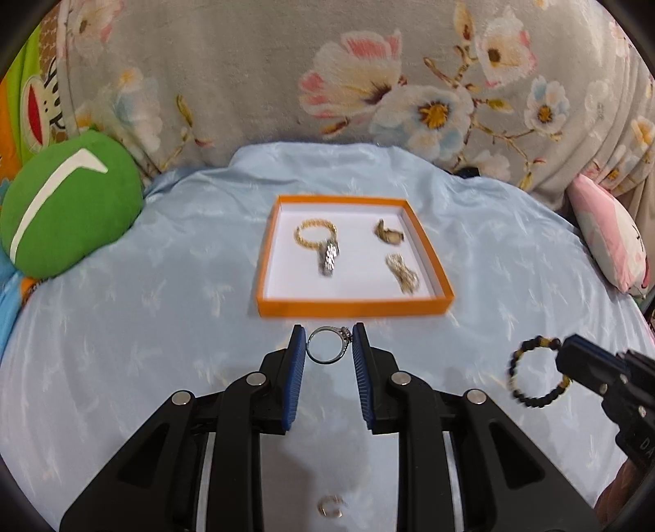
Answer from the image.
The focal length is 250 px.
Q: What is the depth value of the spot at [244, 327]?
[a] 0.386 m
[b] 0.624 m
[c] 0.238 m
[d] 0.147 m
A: [c] 0.238 m
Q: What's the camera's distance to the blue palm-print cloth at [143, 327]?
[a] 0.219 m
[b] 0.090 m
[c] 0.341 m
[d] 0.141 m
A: [a] 0.219 m
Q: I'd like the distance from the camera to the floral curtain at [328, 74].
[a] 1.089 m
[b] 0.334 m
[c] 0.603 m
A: [b] 0.334 m
